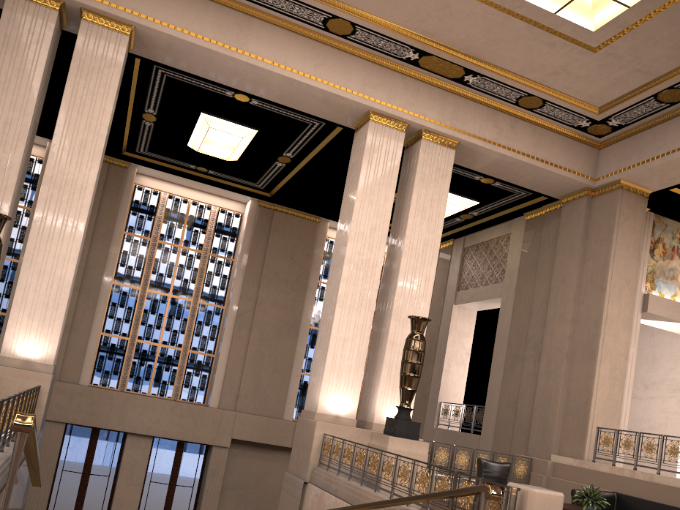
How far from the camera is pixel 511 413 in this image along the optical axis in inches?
531

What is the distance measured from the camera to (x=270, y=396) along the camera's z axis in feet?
55.2

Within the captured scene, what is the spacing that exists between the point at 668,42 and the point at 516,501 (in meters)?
7.64

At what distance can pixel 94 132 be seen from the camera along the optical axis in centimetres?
981

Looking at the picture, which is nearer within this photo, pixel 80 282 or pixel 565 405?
pixel 565 405

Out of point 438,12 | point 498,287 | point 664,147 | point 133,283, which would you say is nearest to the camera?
point 438,12

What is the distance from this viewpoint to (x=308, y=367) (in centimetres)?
1801

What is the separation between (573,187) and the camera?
43.1 feet

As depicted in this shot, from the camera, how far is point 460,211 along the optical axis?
16149mm

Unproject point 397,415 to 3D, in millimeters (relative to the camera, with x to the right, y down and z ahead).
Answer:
(865, 2394, 9420)

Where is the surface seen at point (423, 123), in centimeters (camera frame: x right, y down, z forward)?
(146, -229, 1171)

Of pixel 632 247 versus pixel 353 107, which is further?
pixel 632 247

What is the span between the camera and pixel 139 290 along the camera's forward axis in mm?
16712

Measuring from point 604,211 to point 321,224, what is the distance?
7907mm

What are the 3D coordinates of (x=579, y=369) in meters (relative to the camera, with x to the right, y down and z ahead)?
(4.49, 2.15, 12.00)

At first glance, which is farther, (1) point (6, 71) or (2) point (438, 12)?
(2) point (438, 12)

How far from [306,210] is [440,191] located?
6521mm

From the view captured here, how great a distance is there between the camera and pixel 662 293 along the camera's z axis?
13.4 m

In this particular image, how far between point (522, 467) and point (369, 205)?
5.62 meters

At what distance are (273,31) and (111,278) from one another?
7984 millimetres

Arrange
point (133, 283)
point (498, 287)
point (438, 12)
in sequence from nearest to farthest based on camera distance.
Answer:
point (438, 12) → point (498, 287) → point (133, 283)

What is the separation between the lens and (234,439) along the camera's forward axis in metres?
16.6

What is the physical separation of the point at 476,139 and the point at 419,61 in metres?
1.76
